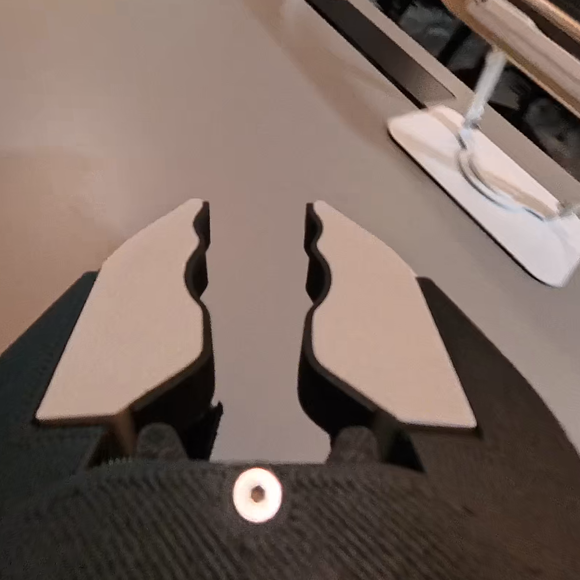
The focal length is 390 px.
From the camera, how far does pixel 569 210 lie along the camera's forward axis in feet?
1.334

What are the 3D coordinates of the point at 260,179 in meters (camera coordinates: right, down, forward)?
(-0.024, -0.088, 0.289)

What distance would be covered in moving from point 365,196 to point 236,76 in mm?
170

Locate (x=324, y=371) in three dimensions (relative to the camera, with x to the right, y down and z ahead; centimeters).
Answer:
(0.6, 1.4, 7.6)

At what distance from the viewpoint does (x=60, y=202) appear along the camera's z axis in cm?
21.0

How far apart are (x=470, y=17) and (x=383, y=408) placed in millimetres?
372

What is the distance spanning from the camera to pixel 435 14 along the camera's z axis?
3.207m

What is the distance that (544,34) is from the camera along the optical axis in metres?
0.272

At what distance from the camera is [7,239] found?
189 mm

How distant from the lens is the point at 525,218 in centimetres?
41.9

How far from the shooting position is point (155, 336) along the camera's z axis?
7.8cm

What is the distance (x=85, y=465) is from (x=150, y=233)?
0.062m

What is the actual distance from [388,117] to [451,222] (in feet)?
0.486

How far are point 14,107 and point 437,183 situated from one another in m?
0.370

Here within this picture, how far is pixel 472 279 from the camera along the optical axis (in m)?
0.337

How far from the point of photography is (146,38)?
314 mm

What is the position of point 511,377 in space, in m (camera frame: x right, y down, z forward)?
(0.040, 0.015, 0.079)
